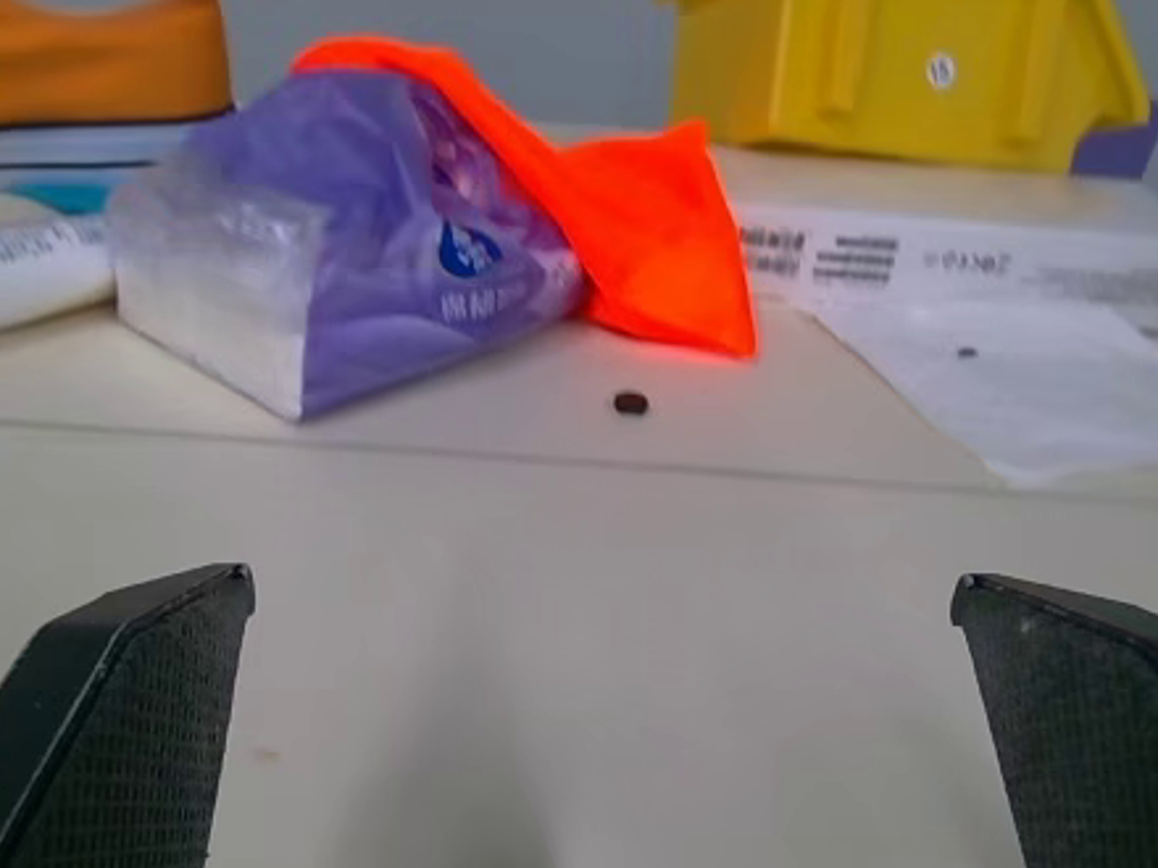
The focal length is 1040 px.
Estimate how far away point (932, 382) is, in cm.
33.8
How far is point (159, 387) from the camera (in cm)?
29.9
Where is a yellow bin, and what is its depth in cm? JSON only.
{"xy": [869, 43], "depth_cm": 41.8}
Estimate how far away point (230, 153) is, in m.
0.29
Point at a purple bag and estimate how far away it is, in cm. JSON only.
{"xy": [338, 245], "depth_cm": 27.7}
